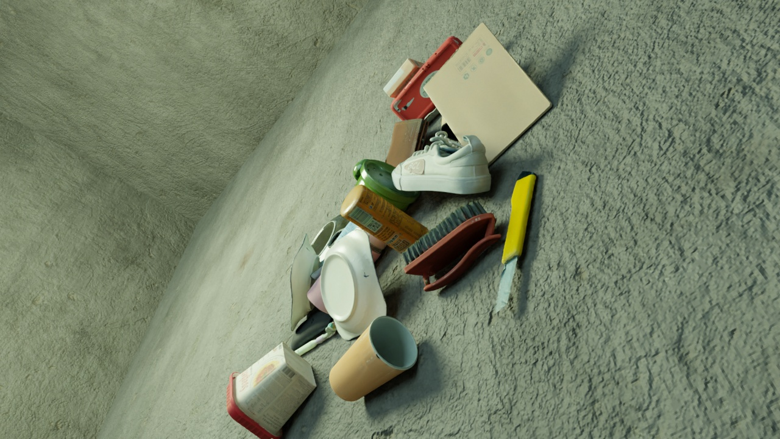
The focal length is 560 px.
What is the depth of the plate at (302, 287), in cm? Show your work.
Edge pixels: (306, 234), (291, 330)
True span parallel to the image plane ≈ 19.3 cm
Span in pixels = sqrt((306 - 291)^2 + (330 - 234)^2) = 97 px
Distance from the camera = focal length * true span / span in pixels = 560 * 19.3 / 97 = 111.4 cm
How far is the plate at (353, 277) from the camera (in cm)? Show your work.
Edge pixels: (336, 239), (361, 334)
True span parallel to the image plane ≈ 15.8 cm
Span in pixels = sqrt((361 - 336)^2 + (334 - 239)^2) = 98 px
Distance from the camera = focal length * true span / span in pixels = 560 * 15.8 / 98 = 90.3 cm
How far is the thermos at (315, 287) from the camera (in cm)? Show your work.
Edge pixels: (370, 236), (320, 311)
True span parallel to the image plane ≈ 16.2 cm
Span in pixels = sqrt((370 - 320)^2 + (311 - 236)^2) = 90 px
Distance from the camera = focal length * true span / span in pixels = 560 * 16.2 / 90 = 100.8 cm
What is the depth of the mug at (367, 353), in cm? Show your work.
Edge pixels: (407, 328), (338, 397)
True span parallel to the image plane ≈ 13.3 cm
Span in pixels = sqrt((407 - 338)^2 + (397 - 328)^2) = 98 px
Distance from the camera = focal length * true span / span in pixels = 560 * 13.3 / 98 = 76.0 cm
